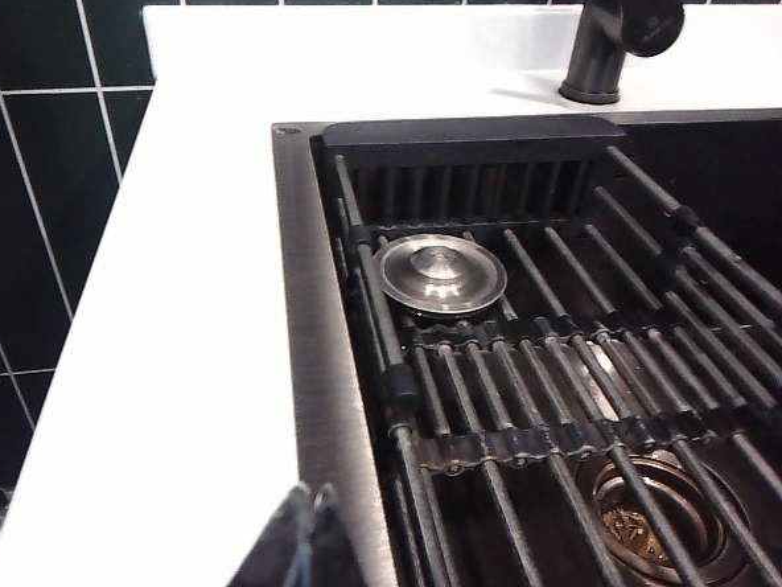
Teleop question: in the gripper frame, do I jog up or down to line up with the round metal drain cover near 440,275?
Shift down.
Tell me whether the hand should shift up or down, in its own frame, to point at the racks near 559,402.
It's down.
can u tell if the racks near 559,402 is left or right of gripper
Right, I think.
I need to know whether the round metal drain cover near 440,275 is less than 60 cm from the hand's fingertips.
Yes
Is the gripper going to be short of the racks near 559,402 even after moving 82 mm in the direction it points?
Yes
